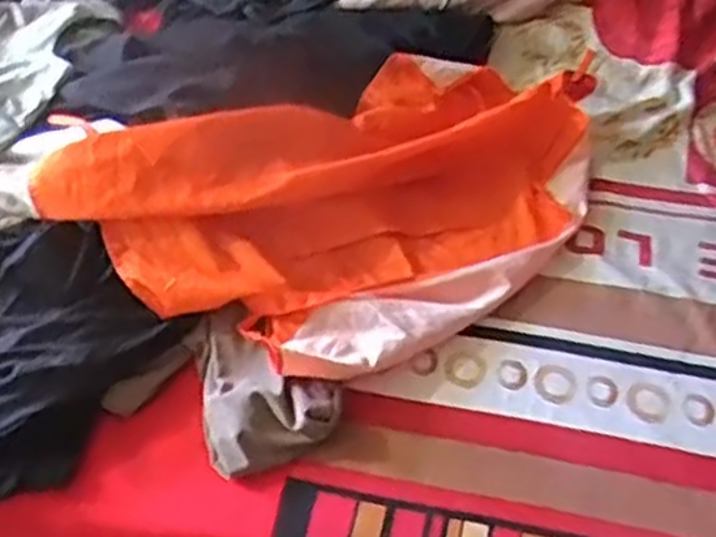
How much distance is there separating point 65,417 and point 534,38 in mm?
895

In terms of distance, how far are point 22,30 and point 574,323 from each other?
1003 millimetres

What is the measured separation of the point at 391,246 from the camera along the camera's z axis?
3.876ft

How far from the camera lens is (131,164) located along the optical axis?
3.742ft

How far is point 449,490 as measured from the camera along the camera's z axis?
984 millimetres

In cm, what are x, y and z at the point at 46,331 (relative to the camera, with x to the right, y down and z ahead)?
(-34.7, 7.1, 105.8)

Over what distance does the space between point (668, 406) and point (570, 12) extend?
69.6cm

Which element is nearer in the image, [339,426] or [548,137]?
[339,426]

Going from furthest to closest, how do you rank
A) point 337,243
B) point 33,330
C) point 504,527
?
point 337,243 → point 33,330 → point 504,527

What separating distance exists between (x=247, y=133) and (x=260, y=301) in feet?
0.809

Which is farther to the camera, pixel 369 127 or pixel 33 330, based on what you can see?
pixel 369 127

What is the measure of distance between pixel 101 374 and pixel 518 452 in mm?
488

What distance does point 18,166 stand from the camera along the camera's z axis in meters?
1.222

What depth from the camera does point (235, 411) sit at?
1026mm

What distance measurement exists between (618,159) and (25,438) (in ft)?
2.745

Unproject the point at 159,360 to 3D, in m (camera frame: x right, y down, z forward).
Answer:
(-0.234, 0.109, 1.114)

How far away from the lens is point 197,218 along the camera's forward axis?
1165mm

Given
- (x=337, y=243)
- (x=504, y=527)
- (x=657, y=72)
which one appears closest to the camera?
(x=504, y=527)

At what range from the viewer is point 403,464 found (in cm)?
100.7

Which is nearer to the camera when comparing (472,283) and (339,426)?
(339,426)

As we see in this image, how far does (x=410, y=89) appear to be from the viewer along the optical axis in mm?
1297

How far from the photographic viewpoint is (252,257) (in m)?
1.139

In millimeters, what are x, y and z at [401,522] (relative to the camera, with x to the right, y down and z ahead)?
(46, 268, 983)
